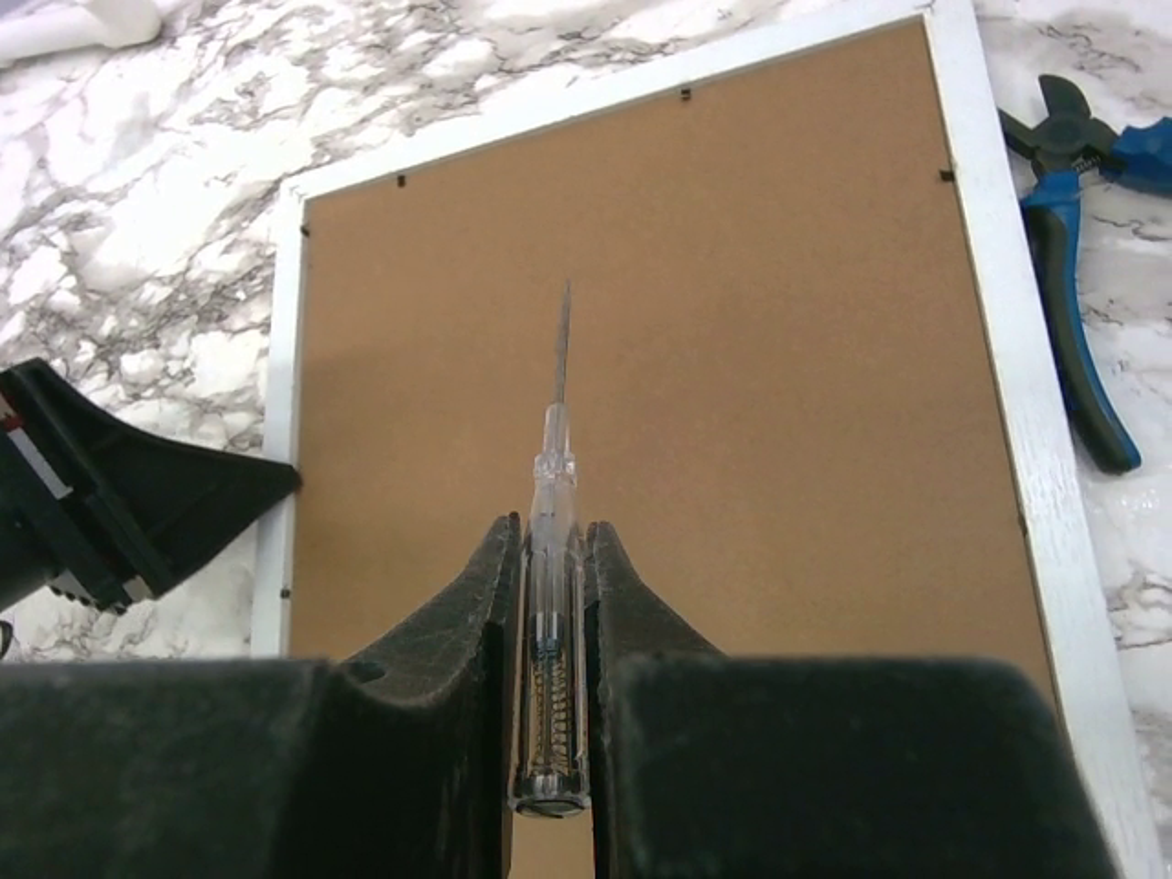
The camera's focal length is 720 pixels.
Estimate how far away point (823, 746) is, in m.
0.031
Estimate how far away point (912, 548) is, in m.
0.256
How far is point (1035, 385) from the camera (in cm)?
24.4
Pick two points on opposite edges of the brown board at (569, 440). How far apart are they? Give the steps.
Actual size ≈ 30.3 cm
Endpoints: (302, 493), (989, 359)
Apparent size = √((989 - 302)² + (493 - 359)²) = 700 px
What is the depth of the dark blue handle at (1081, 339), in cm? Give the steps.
Actual size ≈ 11.1 cm
Endpoints: (1045, 174), (1111, 471)
Apparent size = √((1111 - 1045)² + (471 - 174)²) = 304 px
Depth = focal length · actual size / apparent size = 720 · 11.1 / 304 = 26.3 cm
